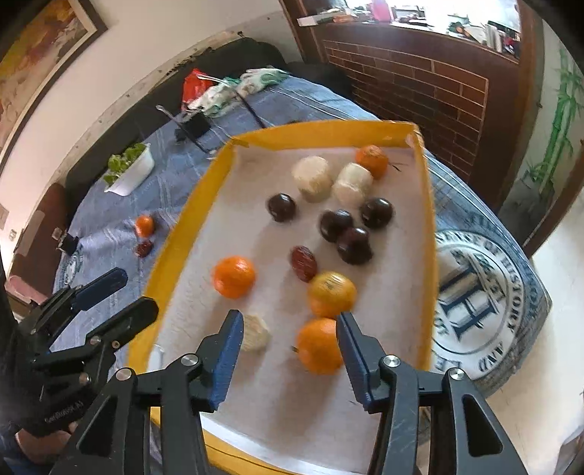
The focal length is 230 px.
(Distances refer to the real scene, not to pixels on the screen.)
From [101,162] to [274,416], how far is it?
1.896 meters

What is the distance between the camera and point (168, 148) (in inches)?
18.94

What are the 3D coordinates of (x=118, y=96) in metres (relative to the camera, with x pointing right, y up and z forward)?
(-1.261, 1.078, 1.109)

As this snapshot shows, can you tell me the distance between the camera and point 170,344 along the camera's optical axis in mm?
193

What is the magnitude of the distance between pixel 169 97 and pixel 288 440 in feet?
5.688

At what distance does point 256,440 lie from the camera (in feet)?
0.409

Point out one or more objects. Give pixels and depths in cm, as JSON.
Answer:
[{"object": "yellow tray", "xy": [186, 221], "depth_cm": 23.4}]

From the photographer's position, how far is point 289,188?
0.827ft

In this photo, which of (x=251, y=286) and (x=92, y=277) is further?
(x=92, y=277)

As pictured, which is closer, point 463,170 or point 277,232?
point 277,232

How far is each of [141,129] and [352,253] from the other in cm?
169.1

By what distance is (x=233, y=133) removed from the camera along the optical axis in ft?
1.315

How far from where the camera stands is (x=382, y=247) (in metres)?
0.182

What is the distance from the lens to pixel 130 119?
1168 mm

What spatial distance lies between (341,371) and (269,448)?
0.085 meters

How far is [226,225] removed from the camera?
9.98 inches

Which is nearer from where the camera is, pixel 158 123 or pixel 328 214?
pixel 328 214

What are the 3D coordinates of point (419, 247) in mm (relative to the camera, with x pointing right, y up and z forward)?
(105, -6, 170)
